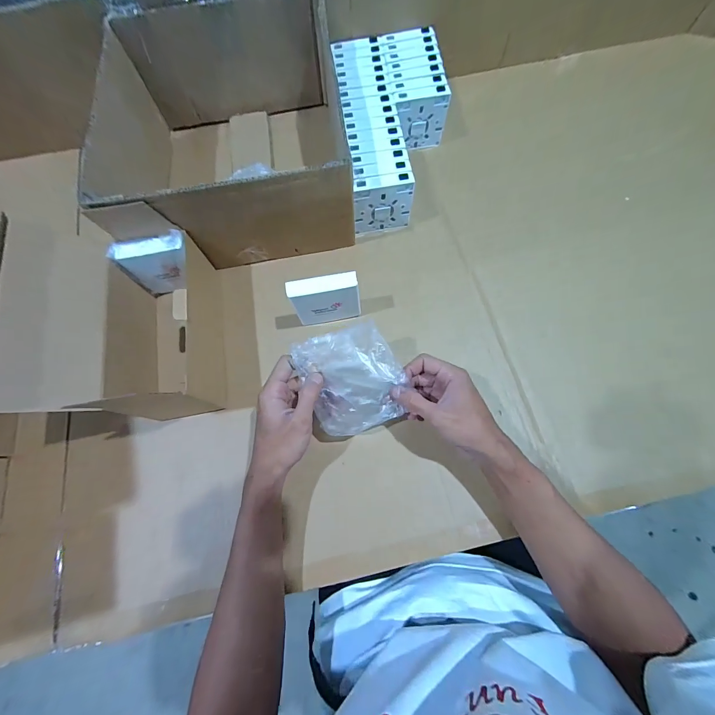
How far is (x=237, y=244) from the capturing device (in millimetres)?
468

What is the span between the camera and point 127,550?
1.253ft

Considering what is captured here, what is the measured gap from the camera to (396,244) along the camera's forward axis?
51.4 centimetres

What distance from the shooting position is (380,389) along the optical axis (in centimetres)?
37.3

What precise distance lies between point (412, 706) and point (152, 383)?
1.305ft

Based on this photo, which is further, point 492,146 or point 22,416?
point 492,146

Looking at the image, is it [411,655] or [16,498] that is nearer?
[411,655]

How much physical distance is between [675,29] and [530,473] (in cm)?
88.9

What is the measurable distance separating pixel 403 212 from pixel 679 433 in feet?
1.518

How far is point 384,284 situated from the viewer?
49.4 centimetres

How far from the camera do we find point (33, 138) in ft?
2.169

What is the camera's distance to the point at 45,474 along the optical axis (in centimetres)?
41.7

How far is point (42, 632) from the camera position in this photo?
0.375 m

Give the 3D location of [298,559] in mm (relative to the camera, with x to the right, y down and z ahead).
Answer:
(-67, 230, 374)

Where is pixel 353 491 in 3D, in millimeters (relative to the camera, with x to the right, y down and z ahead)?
(-5, 166, 404)

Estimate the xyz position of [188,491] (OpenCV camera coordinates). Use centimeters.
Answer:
(-21.0, 16.7, 40.9)

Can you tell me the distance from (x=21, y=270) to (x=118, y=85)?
0.309 meters

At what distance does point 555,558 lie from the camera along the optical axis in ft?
1.051

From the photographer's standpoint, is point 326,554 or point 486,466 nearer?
point 486,466

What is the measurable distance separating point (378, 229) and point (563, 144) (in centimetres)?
38.2

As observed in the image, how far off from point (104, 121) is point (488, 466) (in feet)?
2.047

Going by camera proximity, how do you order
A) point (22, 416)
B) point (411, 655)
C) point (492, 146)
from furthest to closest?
point (492, 146) > point (22, 416) > point (411, 655)

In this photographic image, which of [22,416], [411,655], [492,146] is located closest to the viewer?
[411,655]
